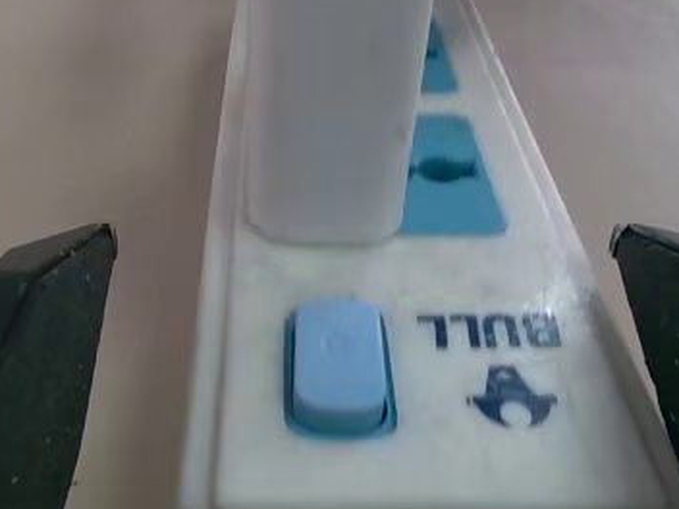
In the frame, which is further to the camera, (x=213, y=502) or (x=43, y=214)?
(x=43, y=214)

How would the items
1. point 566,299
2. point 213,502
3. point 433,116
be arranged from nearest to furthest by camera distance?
point 213,502 → point 566,299 → point 433,116

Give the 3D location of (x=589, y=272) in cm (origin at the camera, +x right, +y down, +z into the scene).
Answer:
(3.7, 0.3, 11.8)

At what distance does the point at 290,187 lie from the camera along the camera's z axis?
112 mm

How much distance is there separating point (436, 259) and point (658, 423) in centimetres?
3.7

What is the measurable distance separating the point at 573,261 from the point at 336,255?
0.04 m

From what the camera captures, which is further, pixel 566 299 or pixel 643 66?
pixel 643 66

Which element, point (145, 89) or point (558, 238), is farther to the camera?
point (145, 89)

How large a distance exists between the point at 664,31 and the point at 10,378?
256 mm

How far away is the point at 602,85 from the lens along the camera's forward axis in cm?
23.1

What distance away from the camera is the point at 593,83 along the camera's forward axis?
23.1cm

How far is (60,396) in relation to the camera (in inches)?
3.20

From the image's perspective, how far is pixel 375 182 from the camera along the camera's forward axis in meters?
0.11

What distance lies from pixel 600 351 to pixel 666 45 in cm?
18.6

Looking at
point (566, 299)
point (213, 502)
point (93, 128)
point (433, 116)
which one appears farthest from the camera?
point (93, 128)

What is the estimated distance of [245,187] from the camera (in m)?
0.12

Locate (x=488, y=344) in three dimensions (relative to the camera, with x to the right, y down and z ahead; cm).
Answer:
(2.0, 1.2, 10.5)

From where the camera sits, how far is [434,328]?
0.11 m

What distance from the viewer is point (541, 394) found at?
0.324 feet

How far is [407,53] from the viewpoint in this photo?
10.2 centimetres

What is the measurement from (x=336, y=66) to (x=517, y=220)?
4.2 centimetres

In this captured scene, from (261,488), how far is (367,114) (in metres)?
0.05

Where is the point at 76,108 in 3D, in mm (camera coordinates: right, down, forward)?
(-72, -40, 202)
